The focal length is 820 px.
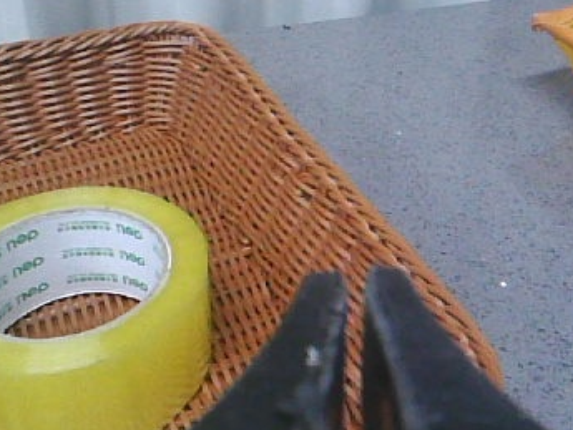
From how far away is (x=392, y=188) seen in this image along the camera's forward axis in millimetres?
479

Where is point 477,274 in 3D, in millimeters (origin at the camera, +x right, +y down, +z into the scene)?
(99, 31, 421)

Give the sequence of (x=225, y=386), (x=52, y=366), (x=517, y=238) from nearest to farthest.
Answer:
(x=52, y=366) → (x=225, y=386) → (x=517, y=238)

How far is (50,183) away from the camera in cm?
45.0

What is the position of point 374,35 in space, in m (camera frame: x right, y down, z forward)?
(0.070, -0.144, 0.645)

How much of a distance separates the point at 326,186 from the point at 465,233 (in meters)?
0.114

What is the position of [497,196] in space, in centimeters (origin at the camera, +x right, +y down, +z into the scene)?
(12.4, -1.0, 47.3)

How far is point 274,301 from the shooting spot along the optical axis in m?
0.384

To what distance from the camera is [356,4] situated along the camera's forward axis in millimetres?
679

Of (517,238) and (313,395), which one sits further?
(517,238)

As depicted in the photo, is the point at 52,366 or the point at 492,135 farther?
the point at 492,135

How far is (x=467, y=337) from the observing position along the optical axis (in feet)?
0.978

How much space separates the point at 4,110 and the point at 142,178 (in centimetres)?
8.6

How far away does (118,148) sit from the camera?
18.81 inches

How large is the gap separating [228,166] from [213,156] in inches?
0.75

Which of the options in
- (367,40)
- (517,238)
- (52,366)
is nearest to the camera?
(52,366)

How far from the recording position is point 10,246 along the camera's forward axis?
34.9 centimetres

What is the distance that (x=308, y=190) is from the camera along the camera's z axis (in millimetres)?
379

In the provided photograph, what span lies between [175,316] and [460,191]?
22.6 cm

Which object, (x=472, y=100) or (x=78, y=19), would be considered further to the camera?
(x=78, y=19)

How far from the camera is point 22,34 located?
1.992 ft

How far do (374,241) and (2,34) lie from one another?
392 millimetres

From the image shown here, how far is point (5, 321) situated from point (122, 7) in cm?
37.0
